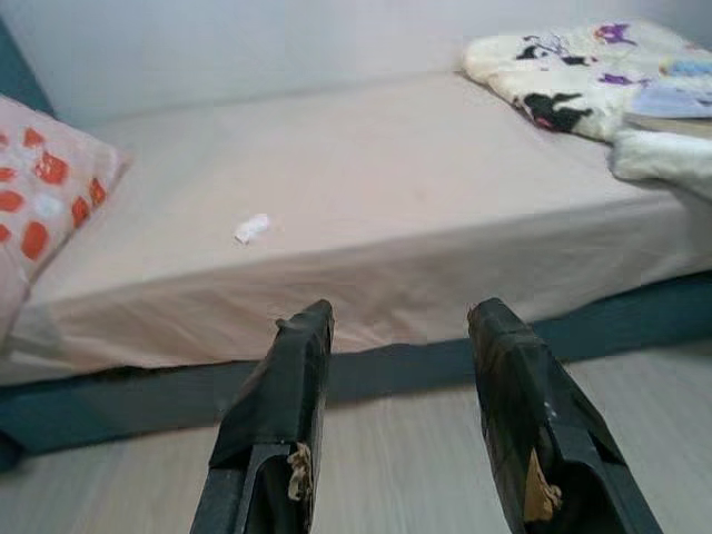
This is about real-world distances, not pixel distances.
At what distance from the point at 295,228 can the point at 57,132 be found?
0.608 metres

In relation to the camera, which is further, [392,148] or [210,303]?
[392,148]

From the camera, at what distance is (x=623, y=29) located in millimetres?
1291

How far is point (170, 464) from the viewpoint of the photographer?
36.94 inches

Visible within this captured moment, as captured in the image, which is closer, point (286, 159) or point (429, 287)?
point (429, 287)

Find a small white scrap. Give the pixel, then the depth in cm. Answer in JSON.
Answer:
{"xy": [253, 229], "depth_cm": 81.3}

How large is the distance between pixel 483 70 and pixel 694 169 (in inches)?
25.68

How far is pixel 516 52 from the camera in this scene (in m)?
1.236

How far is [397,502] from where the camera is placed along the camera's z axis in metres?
0.822

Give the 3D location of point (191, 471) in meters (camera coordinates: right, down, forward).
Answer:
(-0.337, 0.425, 0.920)

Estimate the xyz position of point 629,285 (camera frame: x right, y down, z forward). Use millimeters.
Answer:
(494, 41, 818)

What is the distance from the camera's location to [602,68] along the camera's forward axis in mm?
1094

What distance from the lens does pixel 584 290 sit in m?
0.810

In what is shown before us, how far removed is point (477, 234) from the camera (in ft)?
2.449

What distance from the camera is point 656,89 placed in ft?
2.852

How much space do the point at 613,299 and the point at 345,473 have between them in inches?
24.28

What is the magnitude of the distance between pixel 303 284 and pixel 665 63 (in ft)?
3.424
